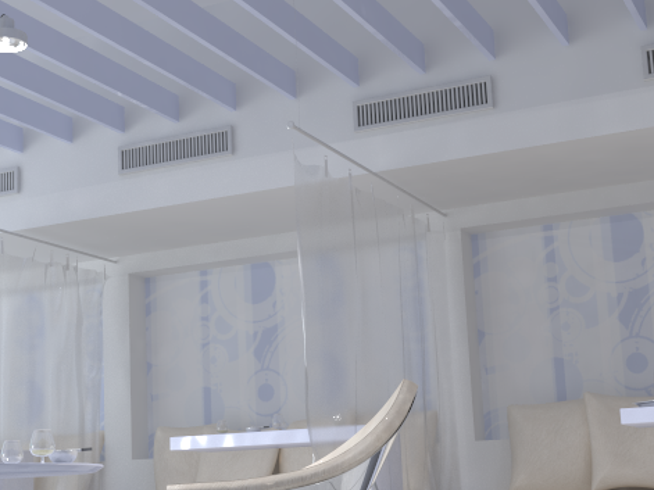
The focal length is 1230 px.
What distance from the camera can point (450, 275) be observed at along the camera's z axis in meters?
6.94

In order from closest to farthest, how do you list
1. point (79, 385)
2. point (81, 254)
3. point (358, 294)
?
point (358, 294) → point (79, 385) → point (81, 254)

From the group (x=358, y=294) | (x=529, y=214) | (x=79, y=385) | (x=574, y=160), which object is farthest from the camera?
(x=79, y=385)

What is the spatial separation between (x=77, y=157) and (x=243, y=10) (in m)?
1.26

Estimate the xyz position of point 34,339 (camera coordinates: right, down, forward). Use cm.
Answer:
(-168, 54, 694)

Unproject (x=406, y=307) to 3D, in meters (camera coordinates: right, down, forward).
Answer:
(0.39, 0.31, 6.22)

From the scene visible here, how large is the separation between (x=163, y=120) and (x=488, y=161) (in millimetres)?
1811

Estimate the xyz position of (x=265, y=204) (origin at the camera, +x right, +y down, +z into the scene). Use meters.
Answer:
(-0.33, -0.22, 6.68)

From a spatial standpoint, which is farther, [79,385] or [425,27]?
[79,385]

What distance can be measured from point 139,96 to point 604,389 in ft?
9.57

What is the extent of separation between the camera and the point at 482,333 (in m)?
7.02

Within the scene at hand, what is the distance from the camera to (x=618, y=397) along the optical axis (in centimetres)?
640

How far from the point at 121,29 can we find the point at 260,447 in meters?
2.16

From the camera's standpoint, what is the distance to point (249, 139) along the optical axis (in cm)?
645

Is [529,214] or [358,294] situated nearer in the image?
[358,294]

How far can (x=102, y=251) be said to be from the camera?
7.68 meters

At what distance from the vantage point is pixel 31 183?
6.99 meters

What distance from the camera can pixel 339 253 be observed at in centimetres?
556

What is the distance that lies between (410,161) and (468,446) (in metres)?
1.68

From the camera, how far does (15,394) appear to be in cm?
679

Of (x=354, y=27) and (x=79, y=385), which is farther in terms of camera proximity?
(x=79, y=385)

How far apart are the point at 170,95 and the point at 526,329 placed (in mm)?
2352

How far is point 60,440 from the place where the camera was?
23.3 feet
